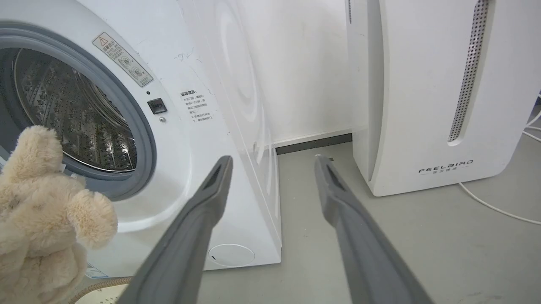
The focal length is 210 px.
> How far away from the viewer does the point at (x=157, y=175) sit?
roughly 394 mm
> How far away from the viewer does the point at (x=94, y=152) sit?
roughly 530 mm
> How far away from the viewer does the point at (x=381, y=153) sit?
roughly 533 mm
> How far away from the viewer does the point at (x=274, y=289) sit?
roughly 507 mm
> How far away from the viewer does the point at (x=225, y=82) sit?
roughly 343 mm
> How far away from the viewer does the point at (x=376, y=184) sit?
roughly 602 mm
